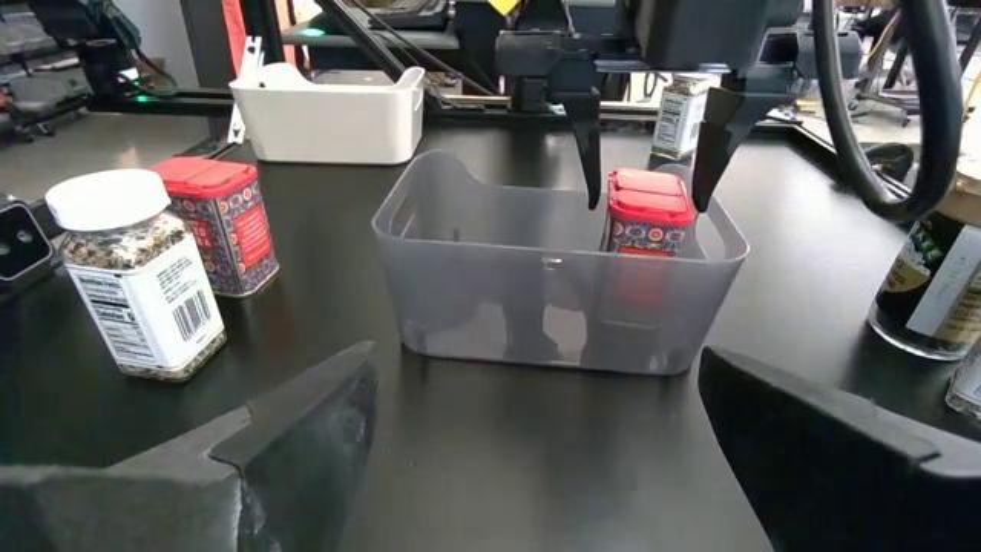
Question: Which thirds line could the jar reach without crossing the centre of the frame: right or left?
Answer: left

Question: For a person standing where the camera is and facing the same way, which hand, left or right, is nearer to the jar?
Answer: left

